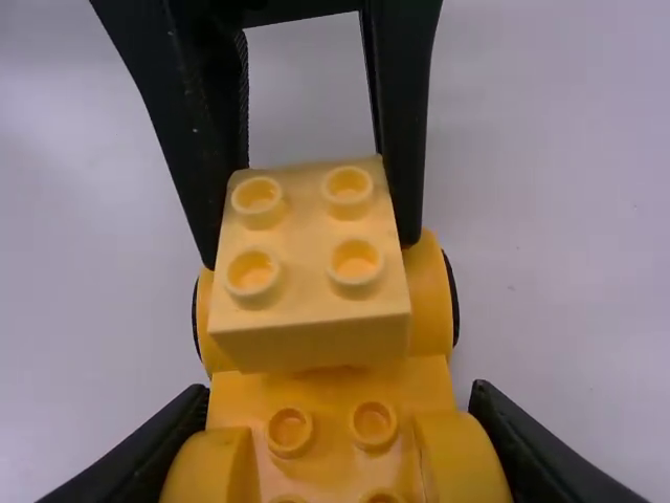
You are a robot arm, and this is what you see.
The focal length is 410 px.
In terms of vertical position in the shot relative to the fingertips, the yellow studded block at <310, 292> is further up.
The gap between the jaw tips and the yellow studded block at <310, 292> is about 4 centimeters.
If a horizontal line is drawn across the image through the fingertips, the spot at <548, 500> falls below it.
